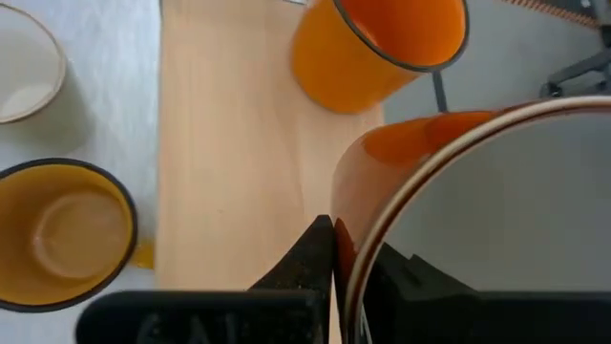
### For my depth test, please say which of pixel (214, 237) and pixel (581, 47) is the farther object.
pixel (581, 47)

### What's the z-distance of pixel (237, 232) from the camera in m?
0.222 m

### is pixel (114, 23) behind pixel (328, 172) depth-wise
yes

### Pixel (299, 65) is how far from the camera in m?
0.248 m

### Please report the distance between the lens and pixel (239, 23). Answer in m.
0.256 m

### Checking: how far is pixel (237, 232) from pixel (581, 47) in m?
3.197 m

